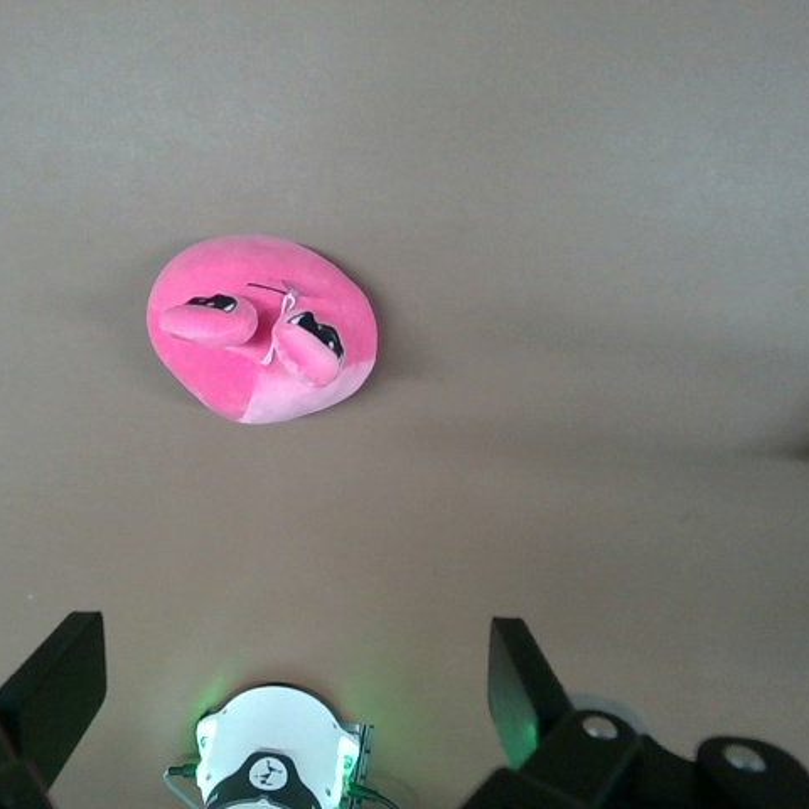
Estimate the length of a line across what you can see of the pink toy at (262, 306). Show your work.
Physical span ≈ 14.3 cm
Opposite edges: (262, 236), (262, 422)
Span in pixels = 422 − 236 = 186 px
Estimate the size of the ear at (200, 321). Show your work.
Physical span ≈ 6.4 cm
Opposite edges: (159, 321), (257, 321)
Span in pixels = 257 − 159 = 98 px
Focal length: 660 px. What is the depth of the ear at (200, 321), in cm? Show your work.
Distance from the camera = focal length × physical span / span in pixels = 660 × 6.4 / 98 = 43.1 cm
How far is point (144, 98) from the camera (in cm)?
54.7
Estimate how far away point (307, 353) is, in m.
0.425
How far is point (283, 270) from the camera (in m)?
0.487
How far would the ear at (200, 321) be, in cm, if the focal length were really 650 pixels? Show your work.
Distance from the camera = focal length × physical span / span in pixels = 650 × 6.4 / 98 = 42.4 cm
